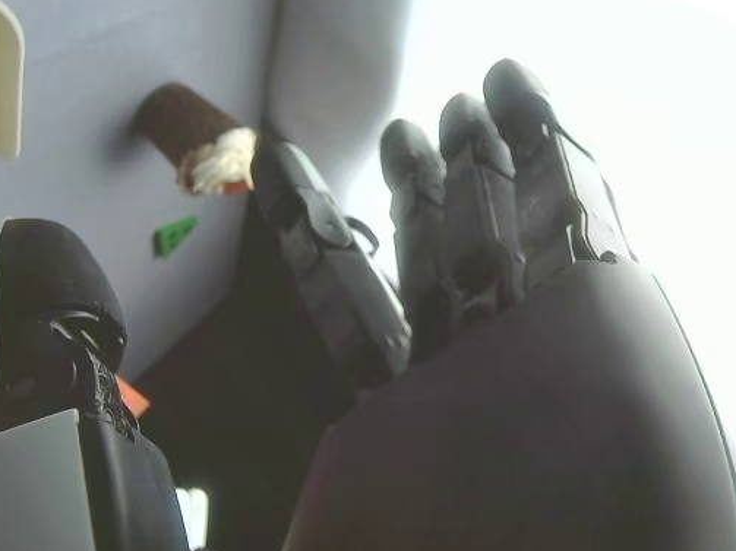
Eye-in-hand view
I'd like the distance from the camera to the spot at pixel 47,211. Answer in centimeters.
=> 33
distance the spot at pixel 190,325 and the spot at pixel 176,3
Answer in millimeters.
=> 565
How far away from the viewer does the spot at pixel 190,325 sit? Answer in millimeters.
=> 778
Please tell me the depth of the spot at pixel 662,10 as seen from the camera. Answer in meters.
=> 0.27
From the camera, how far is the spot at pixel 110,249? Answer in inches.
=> 17
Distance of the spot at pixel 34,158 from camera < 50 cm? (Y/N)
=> Y
